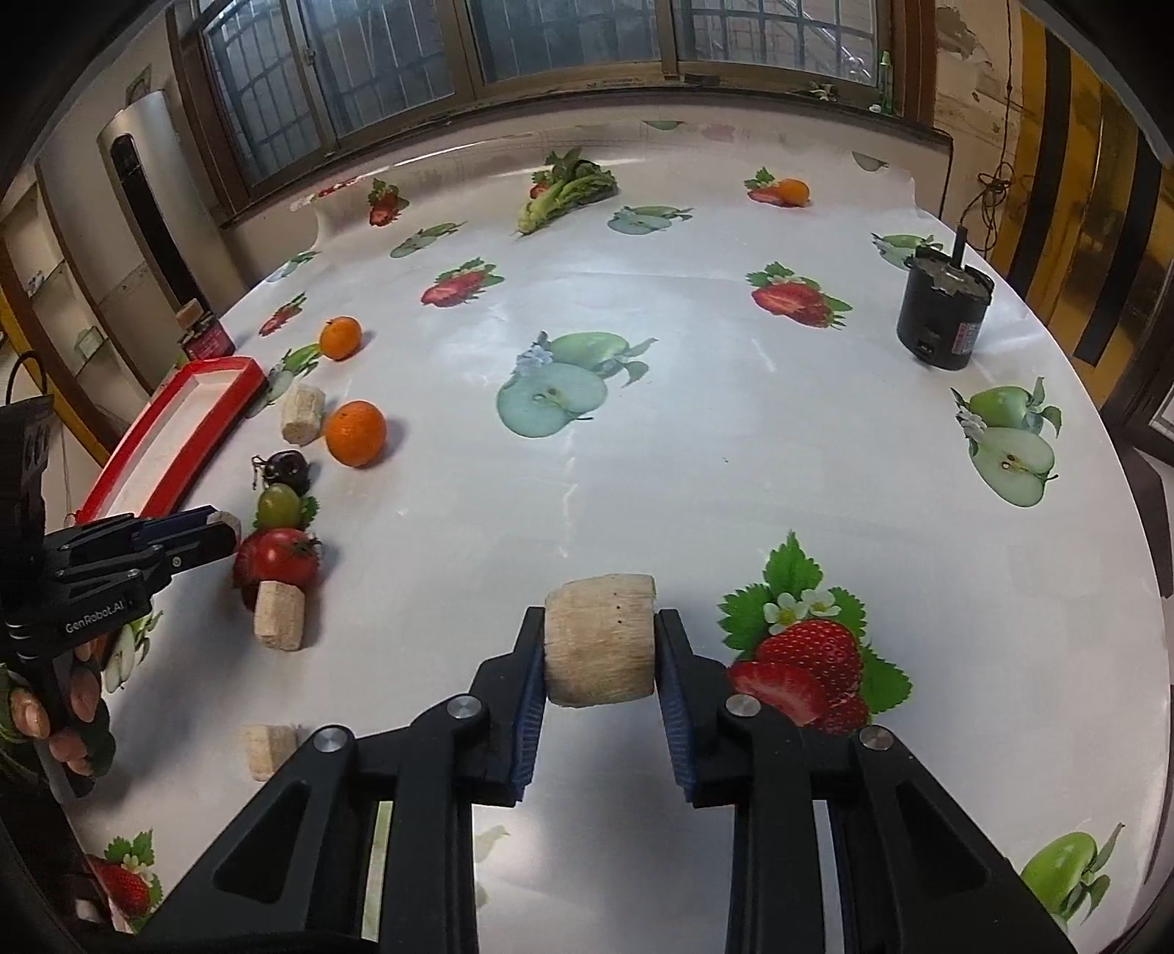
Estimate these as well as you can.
**Question:** If you're looking at the small orange at (356, 428) in the image and want to look at the black cylinder at (943, 310) next, which way do you shift your gaze, left or right?
**Answer:** Right

**Question:** Which way would a fan aimed from the small orange at (356, 428) at the black cylinder at (943, 310) push the air, left or right as seen by the camera?
**Answer:** Right

